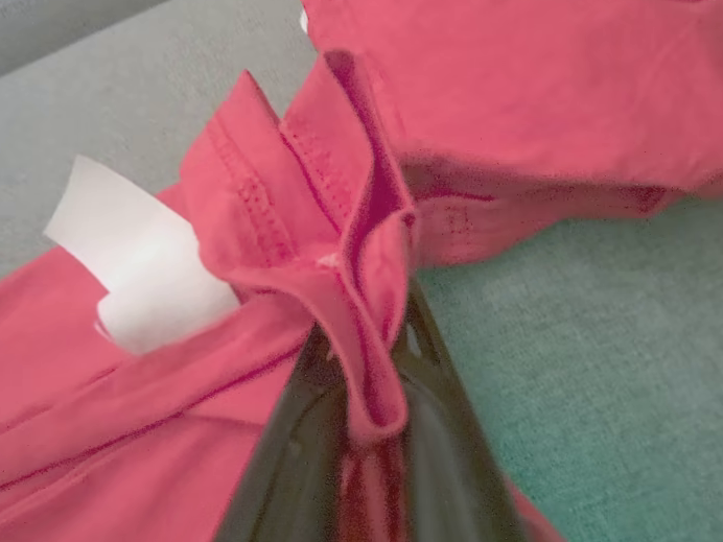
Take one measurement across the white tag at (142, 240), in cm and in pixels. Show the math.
Real span ≈ 2.6 cm
Endpoints: (92, 273), (180, 217)
Span in the image = √((180 − 92)² + (273 − 217)²) = 104 px
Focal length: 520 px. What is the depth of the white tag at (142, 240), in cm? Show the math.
Depth = focal length × real span / span in the image = 520 × 2.6 / 104 = 13.0 cm
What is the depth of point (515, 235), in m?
0.150
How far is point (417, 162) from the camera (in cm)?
14.0
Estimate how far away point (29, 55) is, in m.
0.454
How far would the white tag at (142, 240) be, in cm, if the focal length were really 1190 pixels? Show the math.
Depth = focal length × real span / span in the image = 1190 × 2.6 / 104 = 29.8 cm
